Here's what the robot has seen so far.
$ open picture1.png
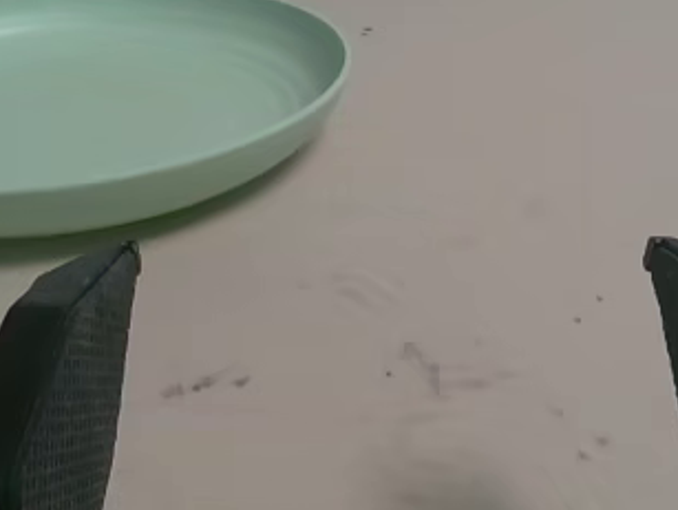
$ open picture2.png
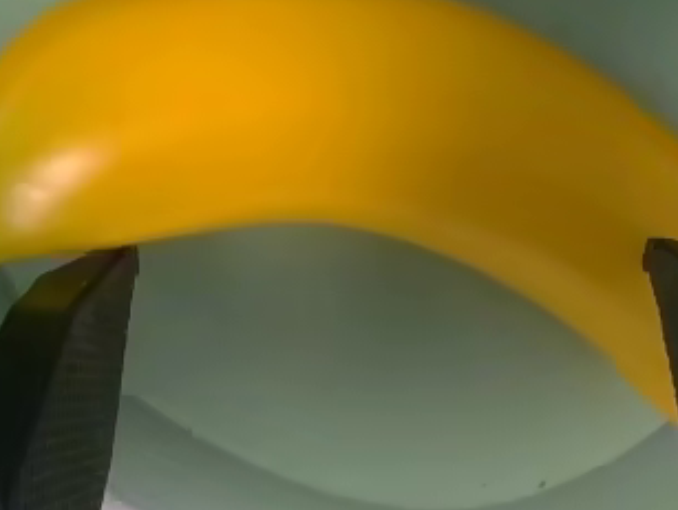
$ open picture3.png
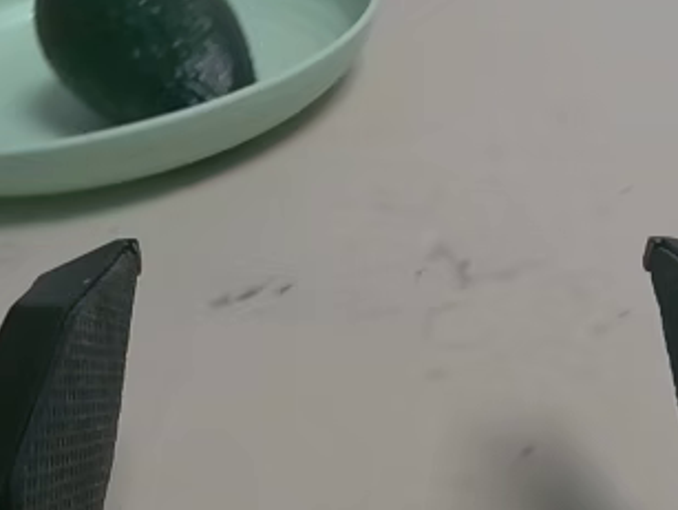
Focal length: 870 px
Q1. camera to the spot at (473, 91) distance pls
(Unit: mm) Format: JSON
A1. {"estimate_mm": 266}

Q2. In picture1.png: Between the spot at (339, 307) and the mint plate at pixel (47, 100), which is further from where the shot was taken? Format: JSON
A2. {"estimate": "mint plate at pixel (47, 100)"}

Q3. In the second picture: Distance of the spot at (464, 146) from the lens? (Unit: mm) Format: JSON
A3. {"estimate_mm": 119}

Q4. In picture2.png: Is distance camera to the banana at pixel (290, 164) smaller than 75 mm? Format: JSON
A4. {"estimate": false}

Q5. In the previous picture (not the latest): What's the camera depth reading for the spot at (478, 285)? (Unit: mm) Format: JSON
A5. {"estimate_mm": 146}

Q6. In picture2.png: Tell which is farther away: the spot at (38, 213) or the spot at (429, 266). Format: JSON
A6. {"estimate": "spot at (429, 266)"}

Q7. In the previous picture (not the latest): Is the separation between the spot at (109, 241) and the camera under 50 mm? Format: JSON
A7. {"estimate": false}

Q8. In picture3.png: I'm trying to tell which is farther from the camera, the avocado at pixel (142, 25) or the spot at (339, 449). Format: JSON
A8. {"estimate": "avocado at pixel (142, 25)"}

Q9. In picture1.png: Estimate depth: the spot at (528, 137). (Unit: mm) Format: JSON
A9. {"estimate_mm": 275}

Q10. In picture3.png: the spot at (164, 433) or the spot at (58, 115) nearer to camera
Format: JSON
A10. {"estimate": "spot at (164, 433)"}

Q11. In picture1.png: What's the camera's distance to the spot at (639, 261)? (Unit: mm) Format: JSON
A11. {"estimate_mm": 219}

